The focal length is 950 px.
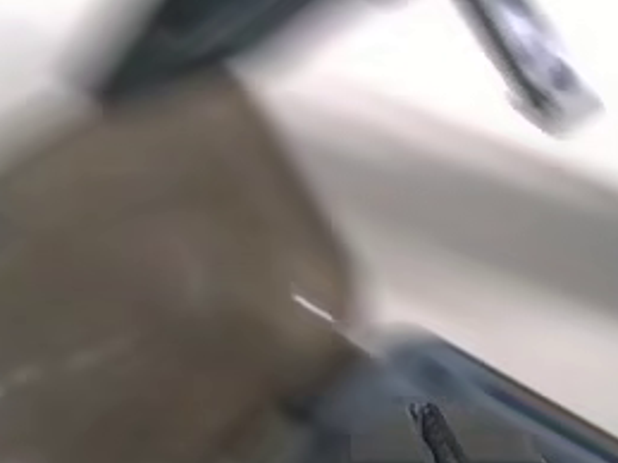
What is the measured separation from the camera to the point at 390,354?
25.8cm

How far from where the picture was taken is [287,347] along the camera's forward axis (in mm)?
253

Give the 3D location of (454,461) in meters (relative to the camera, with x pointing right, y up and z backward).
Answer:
(0.012, -0.019, -0.075)

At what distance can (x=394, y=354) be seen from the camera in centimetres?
25.9

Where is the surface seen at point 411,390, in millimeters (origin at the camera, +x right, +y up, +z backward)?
(27, -42, -247)

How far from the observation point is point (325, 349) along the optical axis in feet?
0.837

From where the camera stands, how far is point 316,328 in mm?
260

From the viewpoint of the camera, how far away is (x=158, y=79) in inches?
8.03

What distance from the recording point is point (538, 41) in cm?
20.4

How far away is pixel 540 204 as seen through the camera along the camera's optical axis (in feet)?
1.087

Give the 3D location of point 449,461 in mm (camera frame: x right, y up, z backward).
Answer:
(12, -19, -75)

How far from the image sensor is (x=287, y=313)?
26.1 cm
